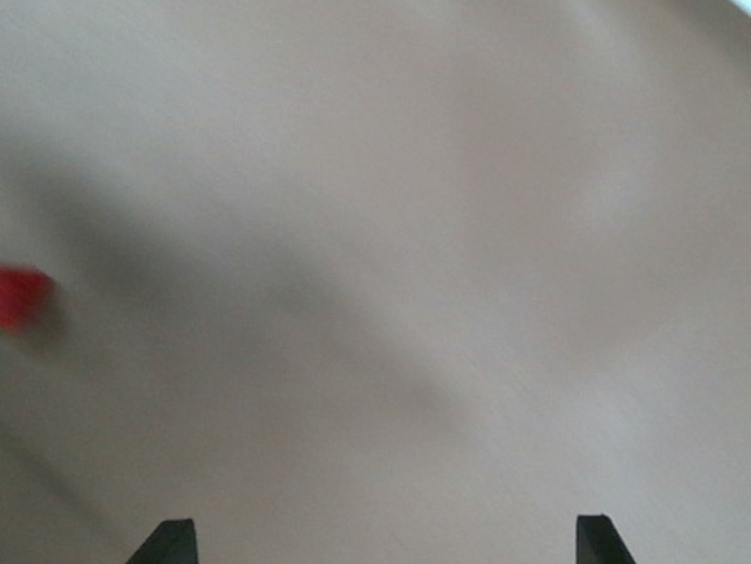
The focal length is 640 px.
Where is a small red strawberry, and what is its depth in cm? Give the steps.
Pixel: (0, 297)
Opposite edges: (4, 266), (4, 330)
Span in the image = 330 − 266 = 64 px
Actual span ≈ 3.2 cm
Depth = focal length × actual span / span in the image = 640 × 3.2 / 64 = 32.0 cm
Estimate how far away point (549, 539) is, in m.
0.32
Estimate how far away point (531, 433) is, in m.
0.32
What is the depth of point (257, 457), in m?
0.31
